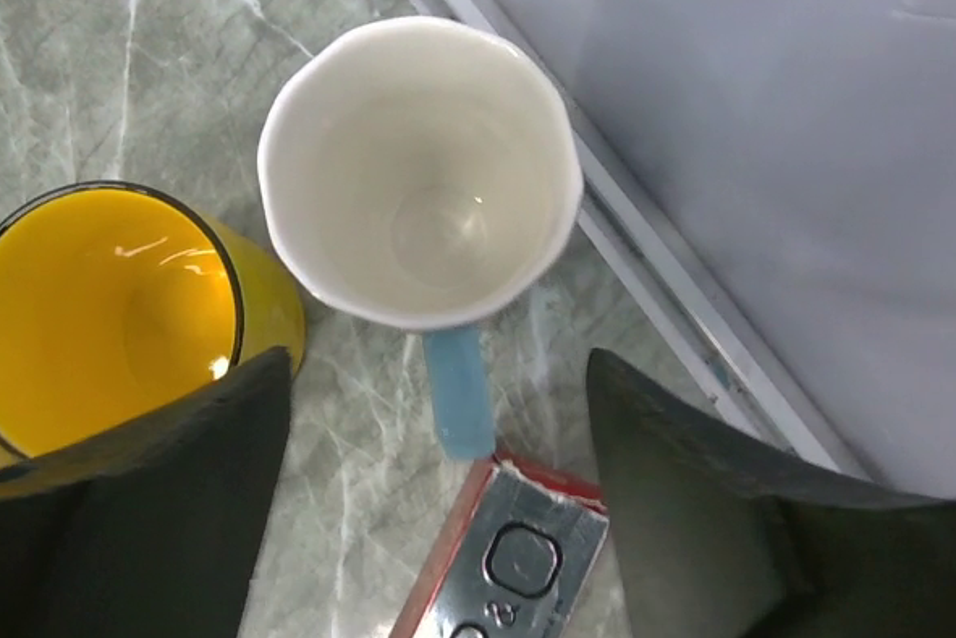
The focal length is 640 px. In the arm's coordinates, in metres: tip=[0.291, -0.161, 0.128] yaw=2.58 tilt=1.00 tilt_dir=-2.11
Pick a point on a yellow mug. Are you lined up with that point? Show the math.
Yellow mug: at (109, 300)
Where the gripper would land if lowered vertically: (445, 363)
Gap right in the image ≈ -0.134 m
Gap up in the image ≈ 0.023 m
Image right, in the arm's axes = (cos(yaw), sin(yaw)) = (cos(2.58), sin(2.58)) = (-0.846, 0.533)
Image up, in the arm's axes = (-sin(yaw), cos(yaw)) = (-0.533, -0.846)
Move = gap right × image right + gap up × image up = -0.134 × (-0.846, 0.533) + 0.023 × (-0.533, -0.846) = (0.101, -0.091) m
Goal = tip + move = (0.291, -0.161) + (0.101, -0.091) = (0.392, -0.252) m
Distance to move = √(0.101² + (-0.091)²) = 0.136 m
Lined up (within 0.02 m)? 0.136 ≥ 0.02, so no
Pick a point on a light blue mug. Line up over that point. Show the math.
Light blue mug: at (442, 214)
Where the gripper would land if lowered vertically: (445, 363)
Gap right in the image ≈ -0.008 m
Gap up in the image ≈ 0.063 m
Image right, in the arm's axes = (cos(yaw), sin(yaw)) = (cos(2.58), sin(2.58)) = (-0.846, 0.533)
Image up, in the arm's axes = (-sin(yaw), cos(yaw)) = (-0.533, -0.846)
Move = gap right × image right + gap up × image up = -0.008 × (-0.846, 0.533) + 0.063 × (-0.533, -0.846) = (-0.027, -0.058) m
Goal = tip + move = (0.291, -0.161) + (-0.027, -0.058) = (0.264, -0.219) m
Distance to move = √((-0.027)² + (-0.058)²) = 0.064 m
Lined up already (within 0.02 m)? 0.064 ≥ 0.02, so no
